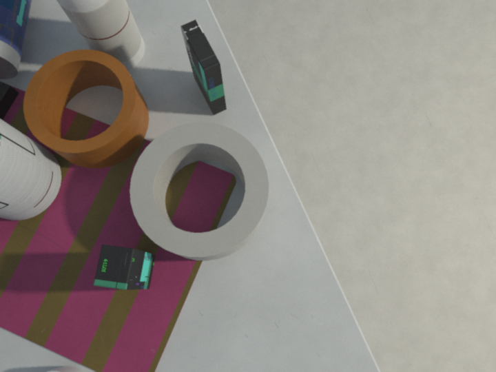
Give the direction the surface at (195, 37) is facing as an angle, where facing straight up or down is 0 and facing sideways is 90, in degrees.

0

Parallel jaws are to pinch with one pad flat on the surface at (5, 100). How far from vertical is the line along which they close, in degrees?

89

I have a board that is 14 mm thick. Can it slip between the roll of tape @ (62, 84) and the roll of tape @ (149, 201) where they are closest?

Yes

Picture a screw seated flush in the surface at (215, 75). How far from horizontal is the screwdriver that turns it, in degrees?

0

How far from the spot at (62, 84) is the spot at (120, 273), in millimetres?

198

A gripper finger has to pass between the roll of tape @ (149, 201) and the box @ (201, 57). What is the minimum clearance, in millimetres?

27

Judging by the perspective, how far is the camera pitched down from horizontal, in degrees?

77

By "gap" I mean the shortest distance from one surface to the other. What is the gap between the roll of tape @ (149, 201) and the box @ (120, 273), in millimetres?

11

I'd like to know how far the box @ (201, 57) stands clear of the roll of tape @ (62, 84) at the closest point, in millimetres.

54

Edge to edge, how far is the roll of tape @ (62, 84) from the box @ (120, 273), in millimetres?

84

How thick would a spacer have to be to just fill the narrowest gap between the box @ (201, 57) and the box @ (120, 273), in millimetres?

145

